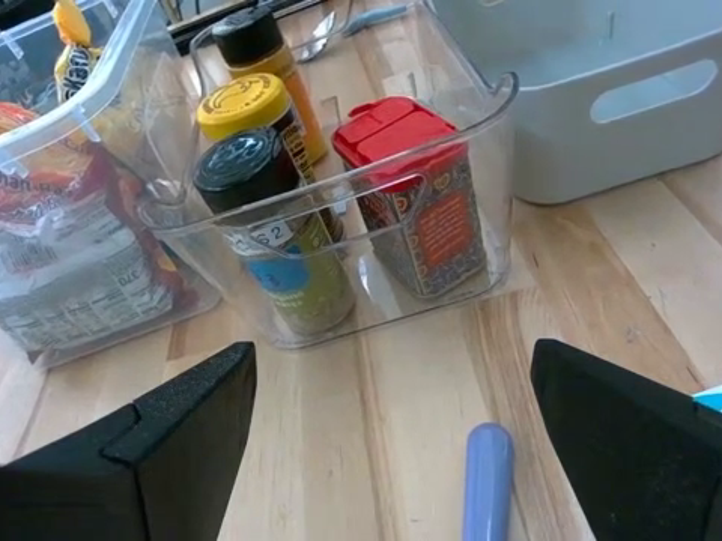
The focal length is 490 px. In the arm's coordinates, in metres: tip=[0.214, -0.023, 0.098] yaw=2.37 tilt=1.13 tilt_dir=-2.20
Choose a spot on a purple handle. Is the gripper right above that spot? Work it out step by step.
Purple handle: pixel (489, 466)
Spot straight below the gripper: (466, 519)
Offset right in the image ≈ 0.013 m
Offset up in the image ≈ 0.018 m
Image right, in the arm's axes = (cos(yaw), sin(yaw)) = (cos(2.37), sin(2.37)) = (-0.717, 0.697)
Image up, in the arm's axes = (-sin(yaw), cos(yaw)) = (-0.697, -0.717)
Move = offset right × image right + offset up × image up = 0.013 × (-0.717, 0.697) + 0.018 × (-0.697, -0.717) = (-0.022, -0.004) m
Goal = tip + move = (0.214, -0.023) + (-0.022, -0.004) = (0.192, -0.027) m
Length of the move = √((-0.022)² + (-0.004)²) = 0.022 m
Lined up (within 0.02 m)? 0.022 ≥ 0.02, so no
